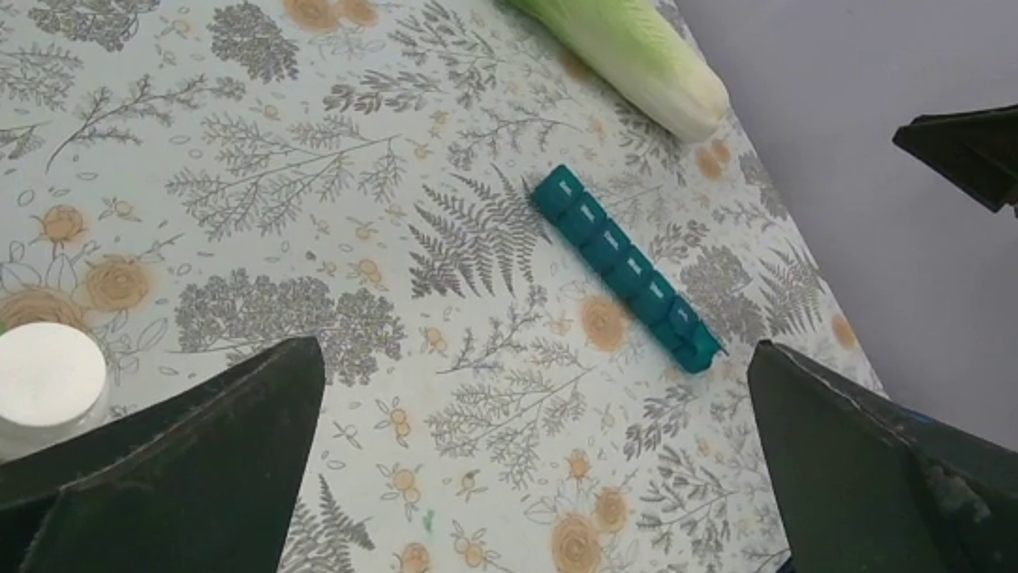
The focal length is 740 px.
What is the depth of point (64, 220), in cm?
36.4
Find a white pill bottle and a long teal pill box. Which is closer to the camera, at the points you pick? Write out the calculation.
White pill bottle: at (34, 384), depth ≈ 25.3 cm
Long teal pill box: at (564, 203), depth ≈ 57.2 cm
Depths: 25.3 < 57.2
Closer to the camera: white pill bottle
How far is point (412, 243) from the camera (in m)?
0.49
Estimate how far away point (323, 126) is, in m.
0.49
